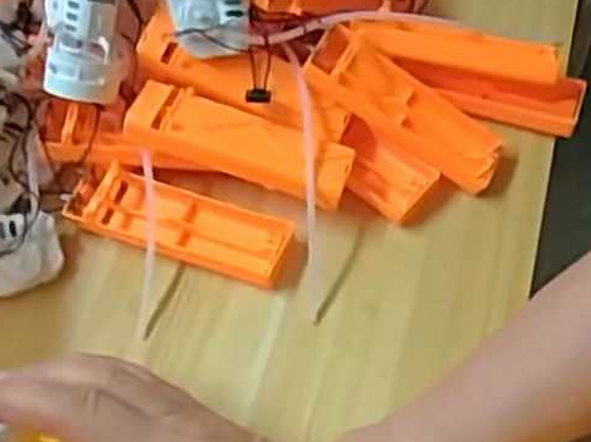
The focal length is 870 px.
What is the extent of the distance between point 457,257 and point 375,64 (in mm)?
107

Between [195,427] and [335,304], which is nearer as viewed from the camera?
[195,427]

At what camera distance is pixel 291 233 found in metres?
0.425

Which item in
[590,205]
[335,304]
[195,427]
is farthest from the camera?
[590,205]

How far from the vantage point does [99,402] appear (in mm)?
327

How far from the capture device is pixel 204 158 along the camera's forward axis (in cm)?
42.6

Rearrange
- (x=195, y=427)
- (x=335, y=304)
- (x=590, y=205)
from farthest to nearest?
(x=590, y=205) → (x=335, y=304) → (x=195, y=427)

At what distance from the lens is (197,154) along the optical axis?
427 millimetres

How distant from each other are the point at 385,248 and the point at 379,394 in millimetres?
74

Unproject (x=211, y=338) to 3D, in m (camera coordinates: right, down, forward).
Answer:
(-0.039, 0.055, 0.415)

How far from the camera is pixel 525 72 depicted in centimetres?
43.8

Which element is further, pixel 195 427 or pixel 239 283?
pixel 239 283

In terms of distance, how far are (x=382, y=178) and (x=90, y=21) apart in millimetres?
161

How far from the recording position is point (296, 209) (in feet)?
1.428

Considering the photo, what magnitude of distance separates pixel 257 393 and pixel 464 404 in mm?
107

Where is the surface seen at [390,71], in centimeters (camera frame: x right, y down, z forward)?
(4.9, -7.7, 44.5)

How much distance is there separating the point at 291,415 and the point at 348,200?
4.54 inches

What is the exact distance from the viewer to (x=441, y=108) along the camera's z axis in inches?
17.77

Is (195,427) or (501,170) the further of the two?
(501,170)

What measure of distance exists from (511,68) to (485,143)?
41 millimetres

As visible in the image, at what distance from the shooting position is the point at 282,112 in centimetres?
43.5

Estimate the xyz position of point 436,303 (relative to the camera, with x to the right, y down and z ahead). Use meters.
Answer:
(0.069, 0.040, 0.422)

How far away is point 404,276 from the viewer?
42.6 cm
